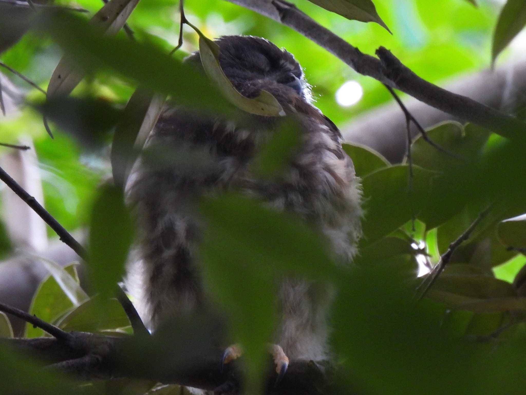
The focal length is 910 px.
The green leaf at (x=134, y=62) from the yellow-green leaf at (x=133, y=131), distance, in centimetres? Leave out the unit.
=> 10.3
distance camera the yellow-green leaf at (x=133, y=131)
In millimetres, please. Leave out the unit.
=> 518
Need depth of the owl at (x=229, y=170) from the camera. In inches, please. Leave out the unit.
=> 27.9
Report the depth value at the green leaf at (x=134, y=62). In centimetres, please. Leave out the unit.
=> 42.0
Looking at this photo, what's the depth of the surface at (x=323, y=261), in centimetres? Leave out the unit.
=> 42.9
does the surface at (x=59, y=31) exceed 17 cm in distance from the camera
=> yes
